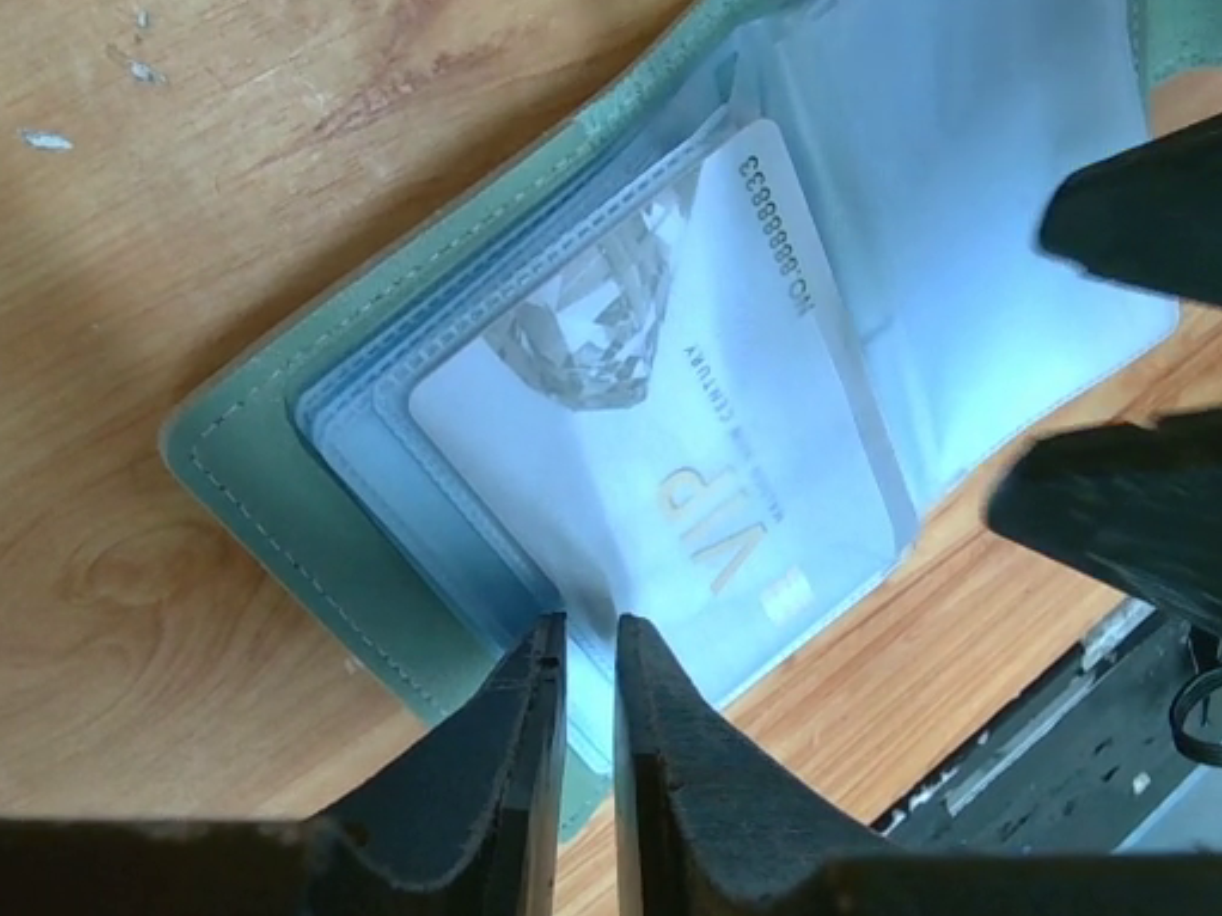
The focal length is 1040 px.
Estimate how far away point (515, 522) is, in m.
0.132
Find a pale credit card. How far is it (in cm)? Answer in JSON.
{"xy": [649, 407], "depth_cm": 13.3}
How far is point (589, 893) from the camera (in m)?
0.196
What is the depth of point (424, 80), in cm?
11.1
